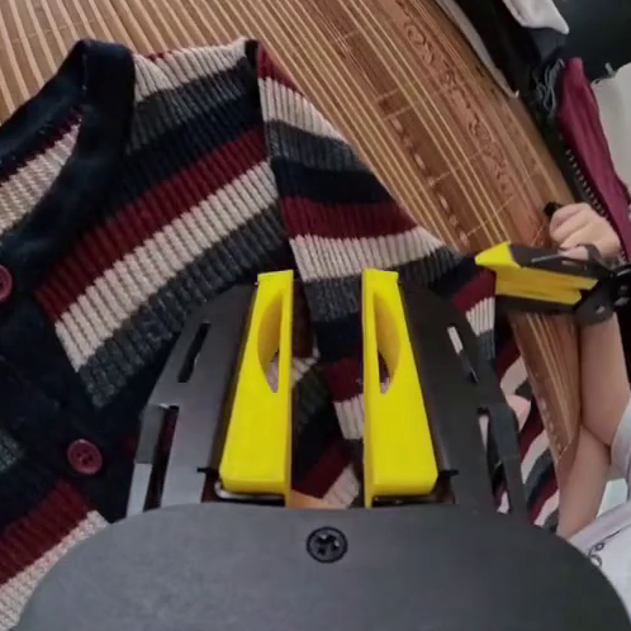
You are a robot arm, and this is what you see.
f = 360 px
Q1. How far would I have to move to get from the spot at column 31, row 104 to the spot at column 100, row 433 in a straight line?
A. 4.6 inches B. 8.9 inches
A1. B

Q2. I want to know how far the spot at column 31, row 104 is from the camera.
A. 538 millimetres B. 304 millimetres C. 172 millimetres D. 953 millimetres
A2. C

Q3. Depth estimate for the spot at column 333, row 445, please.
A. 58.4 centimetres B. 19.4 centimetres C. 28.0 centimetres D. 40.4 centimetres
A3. C

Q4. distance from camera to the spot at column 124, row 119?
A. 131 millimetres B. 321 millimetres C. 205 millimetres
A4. C

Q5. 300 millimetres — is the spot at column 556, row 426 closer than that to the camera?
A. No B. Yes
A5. A

